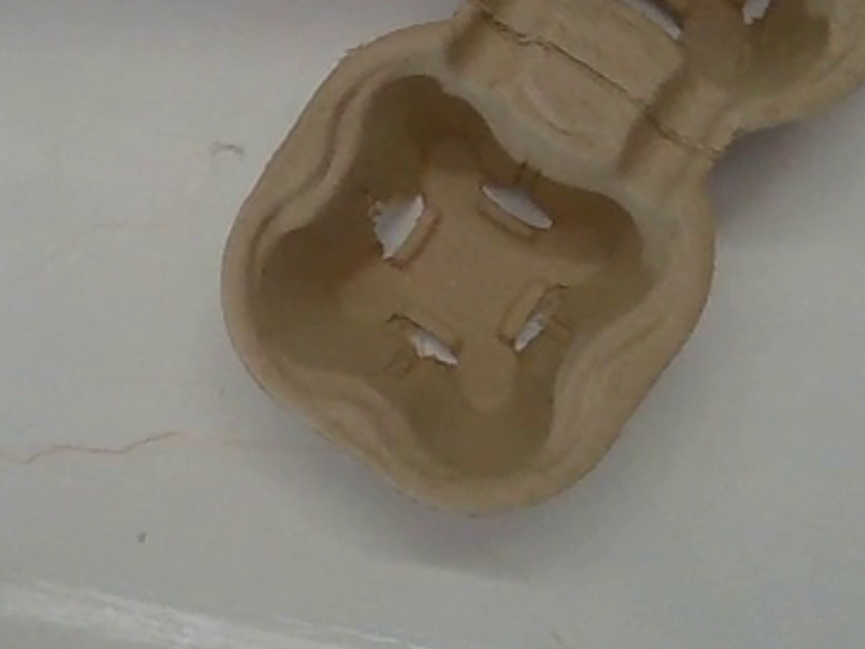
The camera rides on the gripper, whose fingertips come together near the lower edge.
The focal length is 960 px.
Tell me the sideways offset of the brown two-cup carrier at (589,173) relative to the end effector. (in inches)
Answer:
Right by 1.8 inches
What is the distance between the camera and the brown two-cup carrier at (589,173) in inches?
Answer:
9.0 inches
